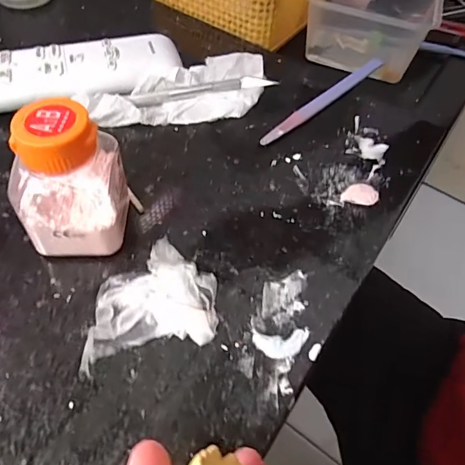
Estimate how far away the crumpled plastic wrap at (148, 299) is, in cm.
19.9
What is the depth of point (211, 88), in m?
0.287
